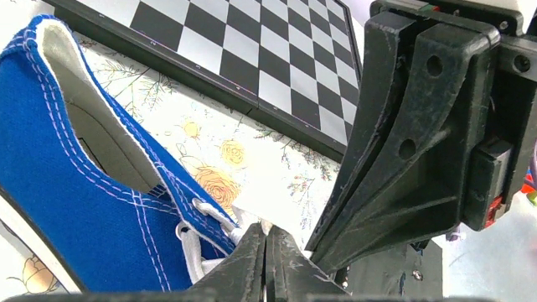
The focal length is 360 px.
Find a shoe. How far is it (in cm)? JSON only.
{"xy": [92, 195], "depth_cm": 14.2}
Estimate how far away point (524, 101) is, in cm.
13.4
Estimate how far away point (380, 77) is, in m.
0.151
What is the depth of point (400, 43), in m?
0.138
